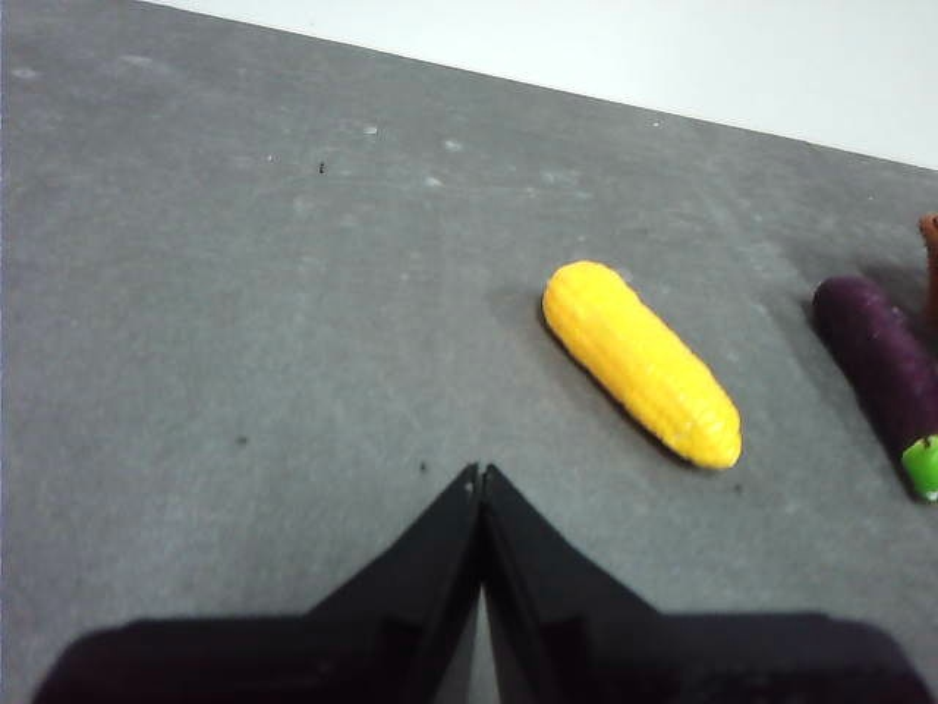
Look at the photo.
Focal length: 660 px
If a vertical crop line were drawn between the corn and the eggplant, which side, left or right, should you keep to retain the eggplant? right
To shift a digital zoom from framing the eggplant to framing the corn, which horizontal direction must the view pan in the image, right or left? left
